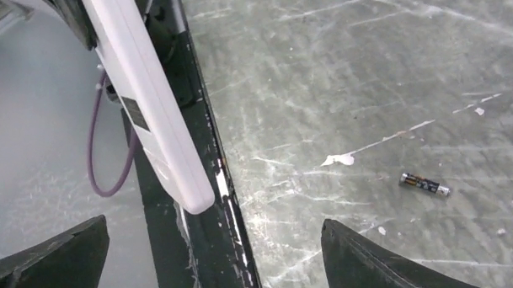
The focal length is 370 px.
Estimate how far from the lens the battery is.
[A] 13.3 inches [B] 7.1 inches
[A]
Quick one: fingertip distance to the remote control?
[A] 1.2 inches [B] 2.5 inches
[B]
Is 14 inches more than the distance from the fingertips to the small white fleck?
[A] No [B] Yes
[B]
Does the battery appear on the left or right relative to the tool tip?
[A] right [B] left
[A]
